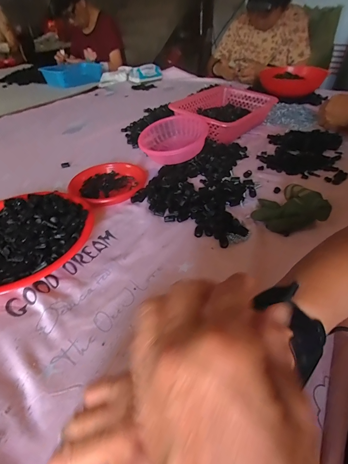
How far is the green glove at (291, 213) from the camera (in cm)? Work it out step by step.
Edge pixels: (254, 221), (320, 193)
Physical size ≈ 12.6 cm
Size in the image = sqrt((320 - 254)^2 + (221 - 193)^2) = 72 px
Focal length ≈ 270 px
Depth = focal length * physical size / size in the image = 270 * 12.6 / 72 = 47.2 cm
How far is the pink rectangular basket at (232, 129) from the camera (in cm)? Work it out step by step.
Edge pixels: (169, 104), (259, 125)
Physical size ≈ 28.9 cm
Size in the image = sqrt((259 - 169)^2 + (125 - 104)^2) = 92 px
Depth = focal length * physical size / size in the image = 270 * 28.9 / 92 = 84.8 cm
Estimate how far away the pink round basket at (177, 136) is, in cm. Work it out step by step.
Edge pixels: (141, 150), (208, 127)
Physical size ≈ 18.1 cm
Size in the image = sqrt((208 - 141)^2 + (150 - 127)^2) = 71 px
Depth = focal length * physical size / size in the image = 270 * 18.1 / 71 = 68.8 cm
